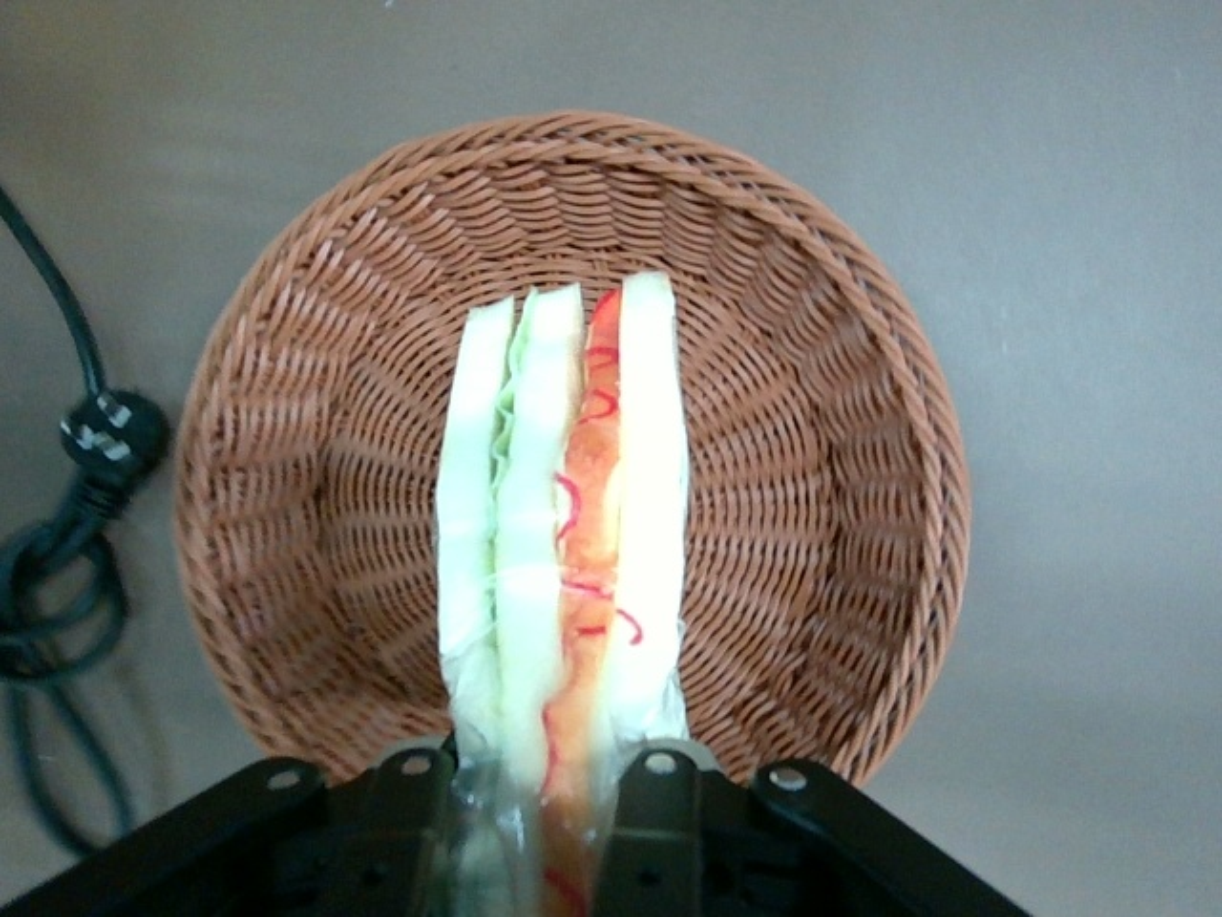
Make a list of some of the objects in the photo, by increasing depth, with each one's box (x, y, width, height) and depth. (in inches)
- black cable: [0, 187, 168, 669]; 11.9 in
- brown wicker basket: [176, 113, 794, 668]; 12.0 in

